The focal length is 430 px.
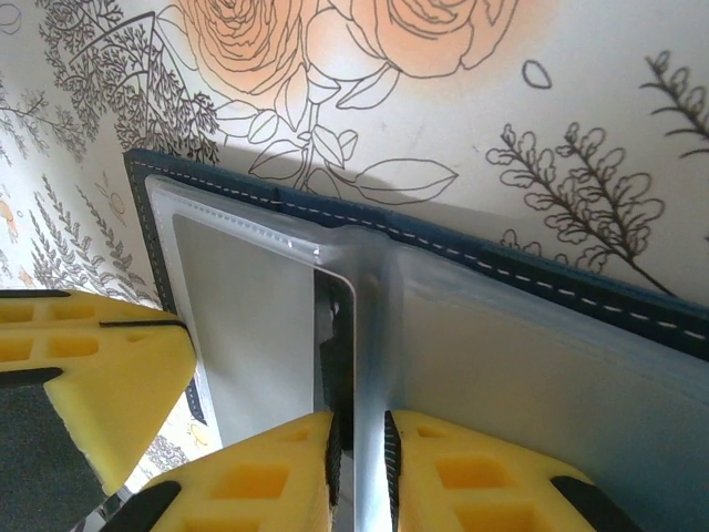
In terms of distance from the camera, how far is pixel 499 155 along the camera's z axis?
0.07 meters

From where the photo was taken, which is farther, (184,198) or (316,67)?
(184,198)

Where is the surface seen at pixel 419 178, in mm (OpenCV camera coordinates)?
(11, -15, 75)

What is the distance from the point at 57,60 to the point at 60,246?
3.62 inches

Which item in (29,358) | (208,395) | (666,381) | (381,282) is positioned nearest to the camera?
(666,381)

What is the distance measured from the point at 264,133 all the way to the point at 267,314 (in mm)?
39

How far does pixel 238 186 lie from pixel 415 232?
0.145ft

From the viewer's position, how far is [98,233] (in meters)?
0.16

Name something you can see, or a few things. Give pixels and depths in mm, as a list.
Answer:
- dark strip (330, 357): 87 mm

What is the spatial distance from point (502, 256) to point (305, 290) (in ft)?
0.12

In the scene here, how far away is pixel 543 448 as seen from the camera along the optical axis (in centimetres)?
6.9

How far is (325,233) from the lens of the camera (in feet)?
0.26

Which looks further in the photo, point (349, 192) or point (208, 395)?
point (208, 395)

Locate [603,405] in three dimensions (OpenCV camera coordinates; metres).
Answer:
(0.035, 0.020, 0.060)

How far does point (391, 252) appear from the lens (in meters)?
0.07

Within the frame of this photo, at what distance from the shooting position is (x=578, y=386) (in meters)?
0.06

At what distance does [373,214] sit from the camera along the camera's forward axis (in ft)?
0.27

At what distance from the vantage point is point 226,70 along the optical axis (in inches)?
3.60
